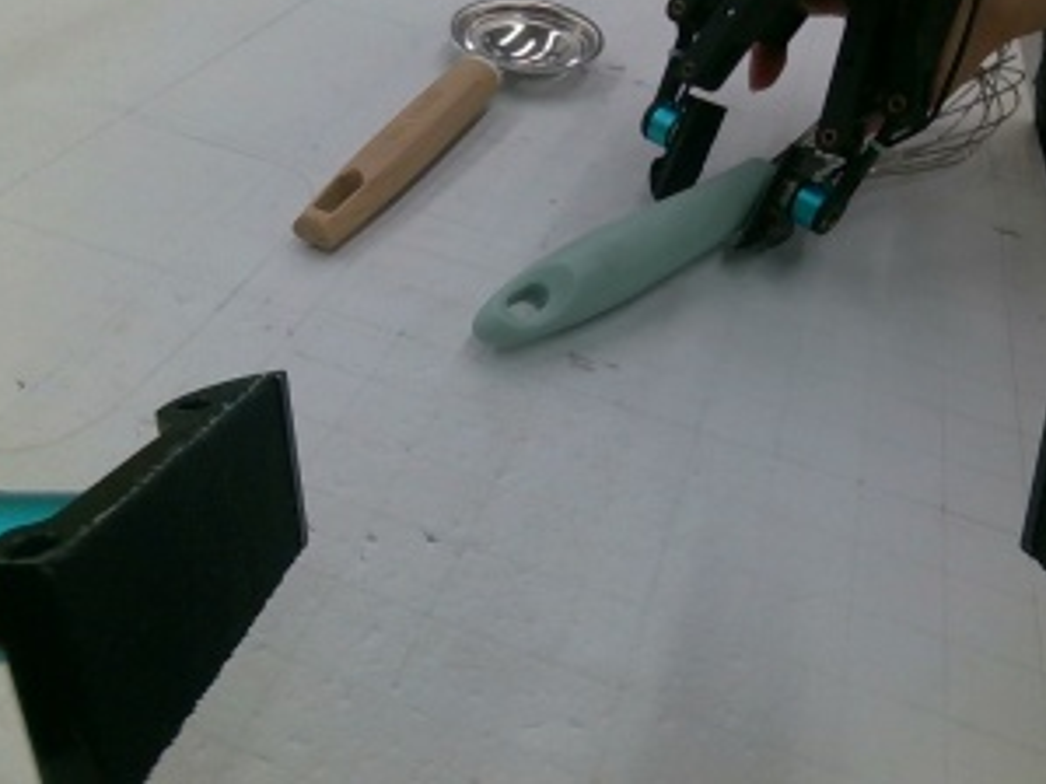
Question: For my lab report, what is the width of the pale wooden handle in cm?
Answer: 2.0 cm

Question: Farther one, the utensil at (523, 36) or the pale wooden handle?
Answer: the utensil

